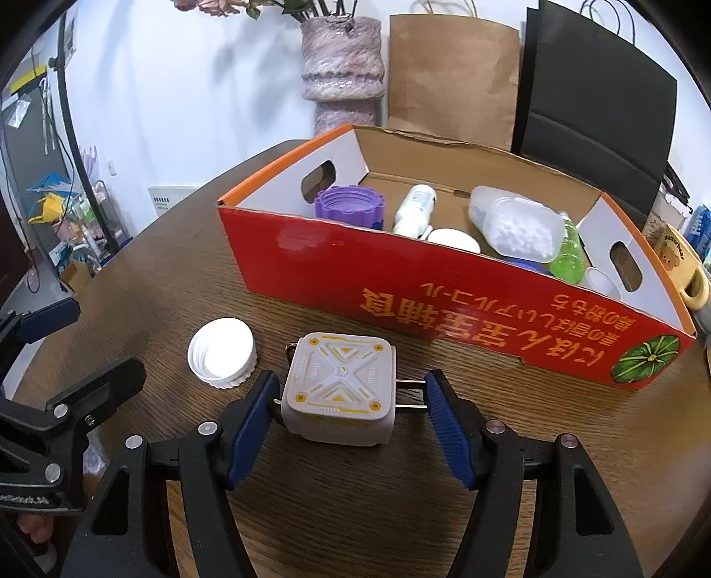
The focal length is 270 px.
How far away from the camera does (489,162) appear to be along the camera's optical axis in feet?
0.819

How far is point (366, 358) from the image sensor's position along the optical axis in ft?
0.350

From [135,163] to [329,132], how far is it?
1.064 metres

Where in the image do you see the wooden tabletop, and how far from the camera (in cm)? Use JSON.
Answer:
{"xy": [333, 511], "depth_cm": 9.4}

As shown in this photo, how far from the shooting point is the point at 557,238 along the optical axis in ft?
0.545

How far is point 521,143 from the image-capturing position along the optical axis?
27.3 cm

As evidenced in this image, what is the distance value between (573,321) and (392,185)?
253mm

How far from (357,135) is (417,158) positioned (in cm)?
7.6

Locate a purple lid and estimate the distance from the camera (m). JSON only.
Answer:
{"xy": [350, 206], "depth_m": 0.195}

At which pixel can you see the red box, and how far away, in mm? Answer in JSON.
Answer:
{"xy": [400, 284], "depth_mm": 128}

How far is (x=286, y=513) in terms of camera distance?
0.302 ft

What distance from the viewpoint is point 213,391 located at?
13.4cm

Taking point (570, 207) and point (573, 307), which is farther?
point (570, 207)

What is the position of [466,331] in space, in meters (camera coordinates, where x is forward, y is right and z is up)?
(0.136, 0.061, -0.016)

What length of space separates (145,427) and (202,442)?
0.097 metres

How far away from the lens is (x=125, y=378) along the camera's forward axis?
84 millimetres

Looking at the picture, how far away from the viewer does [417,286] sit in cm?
12.4

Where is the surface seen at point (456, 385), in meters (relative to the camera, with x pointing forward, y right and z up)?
(0.135, 0.057, -0.046)

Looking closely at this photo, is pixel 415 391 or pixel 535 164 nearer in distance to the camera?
pixel 415 391

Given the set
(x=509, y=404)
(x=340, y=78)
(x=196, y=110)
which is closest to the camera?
(x=509, y=404)

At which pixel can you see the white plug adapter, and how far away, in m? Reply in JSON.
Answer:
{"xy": [339, 391], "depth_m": 0.096}
